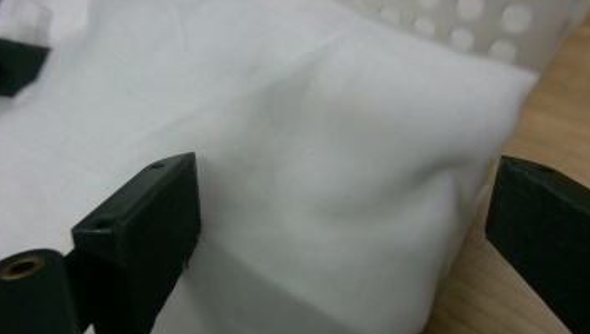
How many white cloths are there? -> Just one.
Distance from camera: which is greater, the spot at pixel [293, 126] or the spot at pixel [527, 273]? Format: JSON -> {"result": "spot at pixel [293, 126]"}
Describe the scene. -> A soft white cloth with gentle folds fills most of the view, lying over a brown wood-look surface. Dark gripper parts show at the left and right edges. A pale object with round holes is at the top right.
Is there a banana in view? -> No, there is no banana in view.
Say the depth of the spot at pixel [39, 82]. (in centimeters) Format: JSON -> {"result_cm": 14.5}
